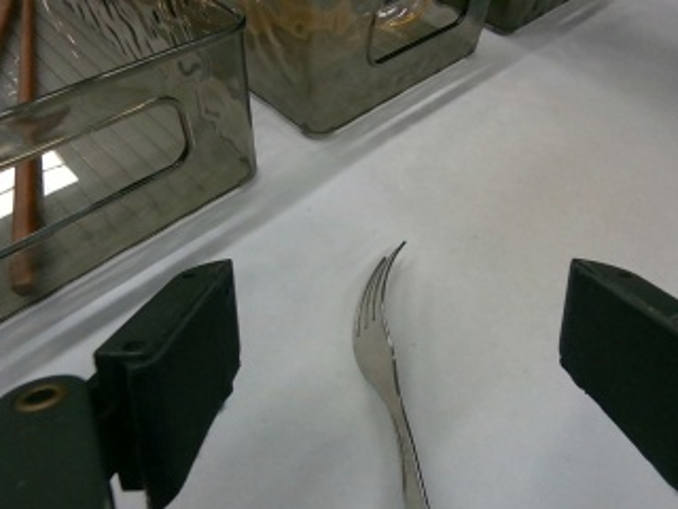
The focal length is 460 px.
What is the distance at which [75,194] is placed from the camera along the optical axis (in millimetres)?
212

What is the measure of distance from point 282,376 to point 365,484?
0.05m

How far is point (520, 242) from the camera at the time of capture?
0.21 meters

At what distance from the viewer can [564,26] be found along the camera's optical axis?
0.34 meters

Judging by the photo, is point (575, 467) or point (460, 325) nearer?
point (575, 467)

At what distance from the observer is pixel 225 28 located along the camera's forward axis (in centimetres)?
16.3

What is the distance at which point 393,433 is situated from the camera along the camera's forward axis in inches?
6.23

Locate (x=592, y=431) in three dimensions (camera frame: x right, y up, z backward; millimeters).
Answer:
(92, -64, -160)

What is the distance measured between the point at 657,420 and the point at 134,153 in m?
0.23

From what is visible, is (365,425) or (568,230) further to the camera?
(568,230)

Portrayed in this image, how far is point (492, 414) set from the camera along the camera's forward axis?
6.41 inches

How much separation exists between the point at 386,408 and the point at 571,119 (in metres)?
0.21

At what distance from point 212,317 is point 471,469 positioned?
0.11m

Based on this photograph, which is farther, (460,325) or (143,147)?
(143,147)

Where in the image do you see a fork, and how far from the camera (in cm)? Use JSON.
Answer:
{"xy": [388, 372], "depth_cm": 17.1}

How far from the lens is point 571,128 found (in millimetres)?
266

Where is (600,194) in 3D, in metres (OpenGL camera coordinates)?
(0.138, 0.032, -0.235)

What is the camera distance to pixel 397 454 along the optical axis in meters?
0.15
